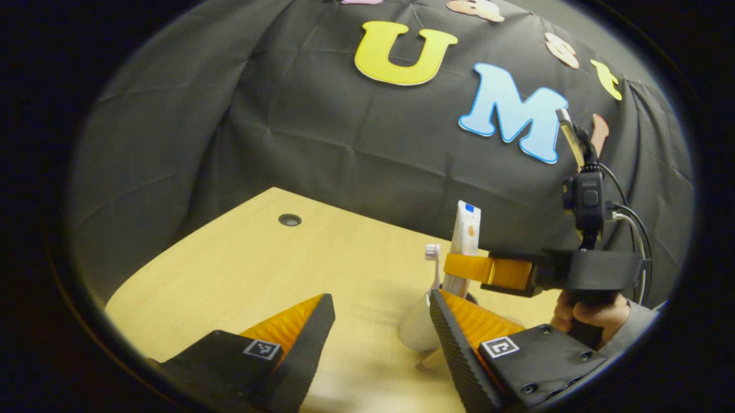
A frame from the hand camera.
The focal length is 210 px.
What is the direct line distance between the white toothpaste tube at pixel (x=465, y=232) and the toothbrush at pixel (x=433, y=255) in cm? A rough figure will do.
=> 5
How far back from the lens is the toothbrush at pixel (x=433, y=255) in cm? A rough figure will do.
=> 23
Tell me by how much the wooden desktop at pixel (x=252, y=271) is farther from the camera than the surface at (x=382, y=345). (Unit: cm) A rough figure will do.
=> 8
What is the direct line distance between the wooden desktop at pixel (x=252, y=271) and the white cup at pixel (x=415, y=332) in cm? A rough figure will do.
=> 31
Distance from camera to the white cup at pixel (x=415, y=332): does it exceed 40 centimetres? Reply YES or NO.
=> NO
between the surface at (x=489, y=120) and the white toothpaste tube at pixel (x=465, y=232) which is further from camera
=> surface at (x=489, y=120)
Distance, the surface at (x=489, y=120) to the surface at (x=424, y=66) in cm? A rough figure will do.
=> 29
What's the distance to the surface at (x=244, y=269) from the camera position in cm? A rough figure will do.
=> 34
